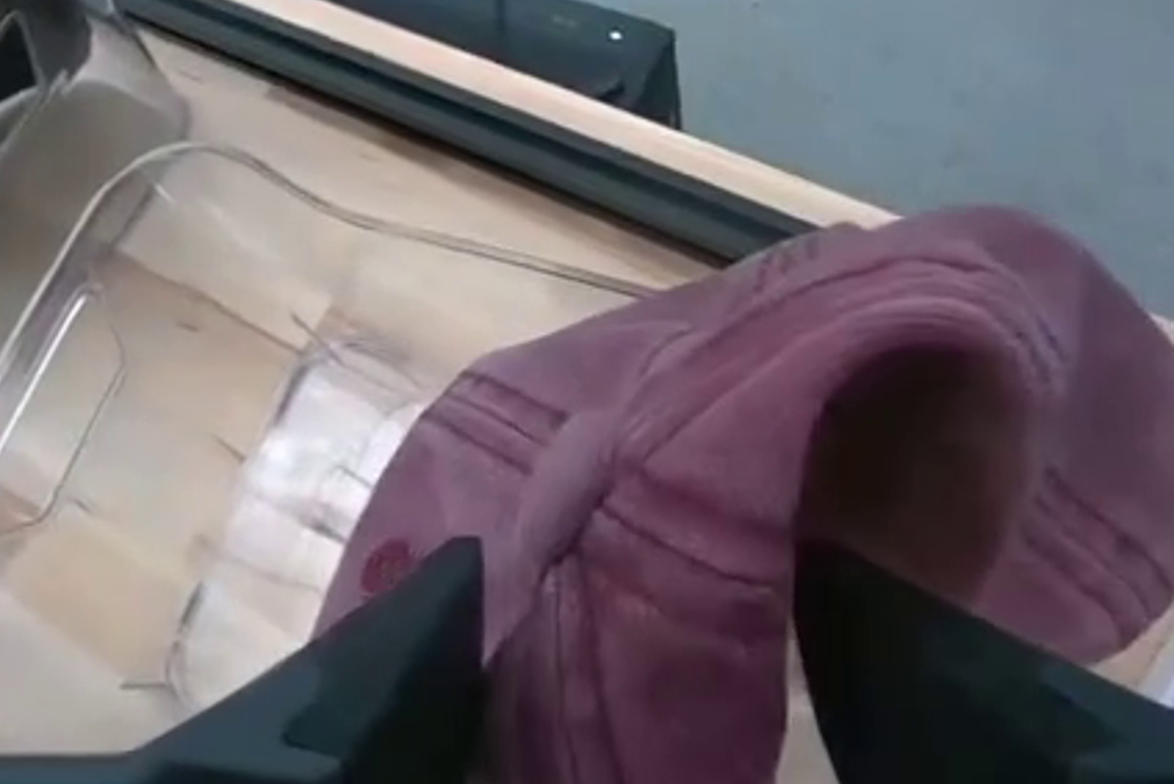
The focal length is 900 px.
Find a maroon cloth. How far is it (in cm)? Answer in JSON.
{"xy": [912, 394], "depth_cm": 10.2}
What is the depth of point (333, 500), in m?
0.319
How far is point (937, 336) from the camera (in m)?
0.094
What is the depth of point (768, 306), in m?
0.103
